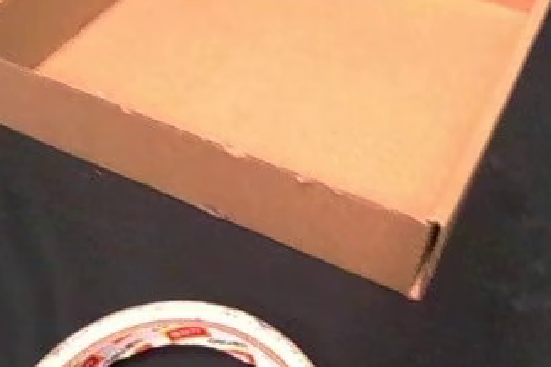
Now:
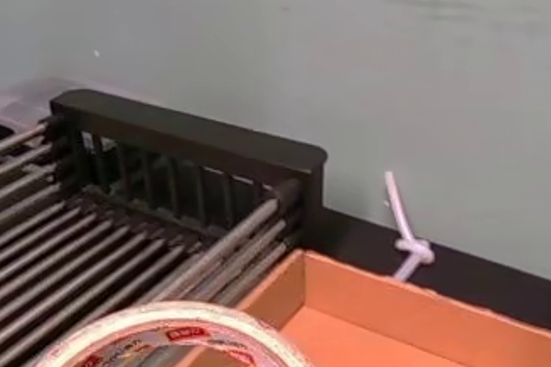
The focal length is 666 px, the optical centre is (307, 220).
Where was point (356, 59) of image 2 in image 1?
out of view
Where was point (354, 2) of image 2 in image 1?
out of view
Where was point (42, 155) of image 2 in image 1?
out of view
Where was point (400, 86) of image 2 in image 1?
out of view
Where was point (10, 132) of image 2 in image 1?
out of view
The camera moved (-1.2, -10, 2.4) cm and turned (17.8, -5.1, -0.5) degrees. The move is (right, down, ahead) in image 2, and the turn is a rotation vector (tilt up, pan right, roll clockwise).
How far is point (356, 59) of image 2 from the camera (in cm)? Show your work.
Match in image 1: out of view, so can't triangulate
Depth by eye ≈ 44.4 cm
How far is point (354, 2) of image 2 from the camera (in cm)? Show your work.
Match in image 1: out of view, so can't triangulate
Depth by eye ≈ 42.5 cm
